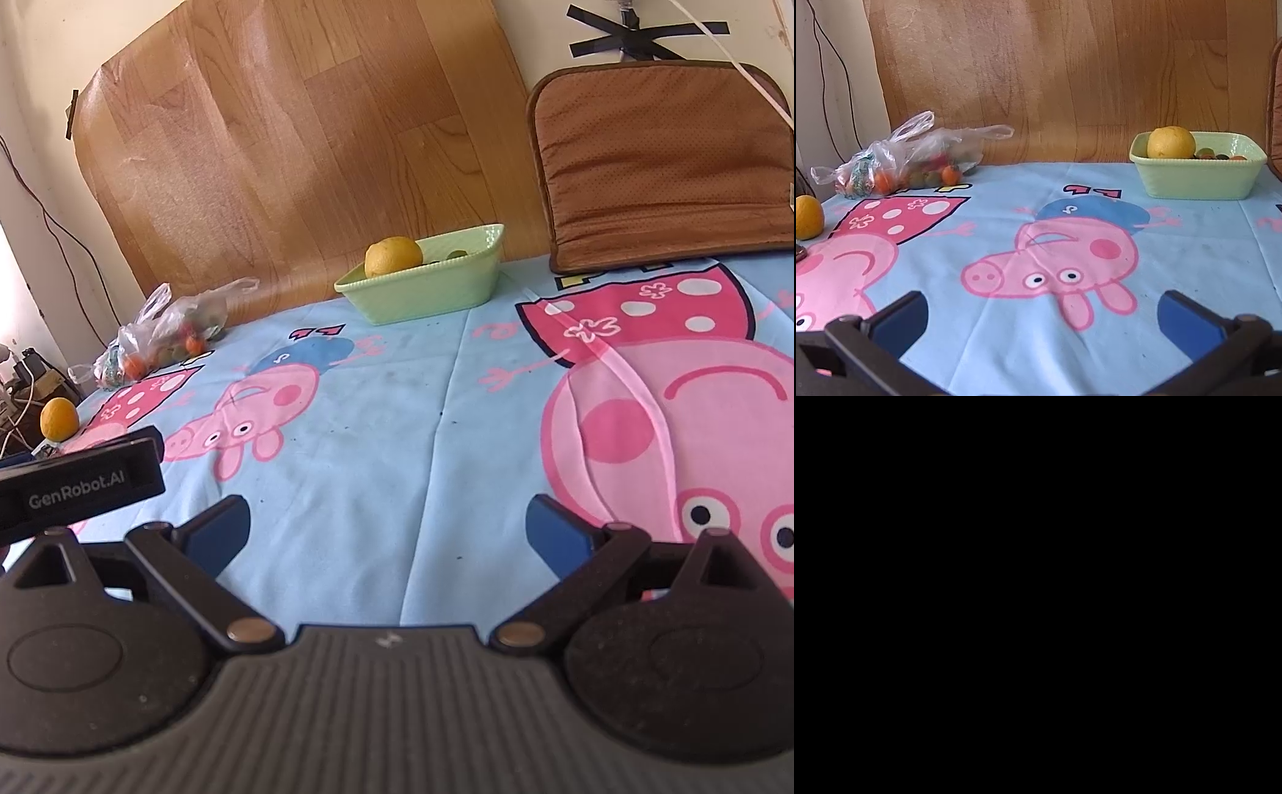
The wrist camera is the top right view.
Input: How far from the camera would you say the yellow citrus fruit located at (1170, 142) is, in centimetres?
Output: It's about 42.9 centimetres away.
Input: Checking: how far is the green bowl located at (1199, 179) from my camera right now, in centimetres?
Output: The camera is 39.3 centimetres from the green bowl located at (1199, 179).
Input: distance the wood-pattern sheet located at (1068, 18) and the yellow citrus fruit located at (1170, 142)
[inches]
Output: About 10.9 inches, straight-line.
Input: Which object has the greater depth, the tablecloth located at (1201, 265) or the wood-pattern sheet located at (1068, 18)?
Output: Probably the wood-pattern sheet.
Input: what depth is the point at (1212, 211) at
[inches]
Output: 14.9 inches from the camera.
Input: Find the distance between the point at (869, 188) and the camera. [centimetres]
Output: It's 55.9 centimetres away.
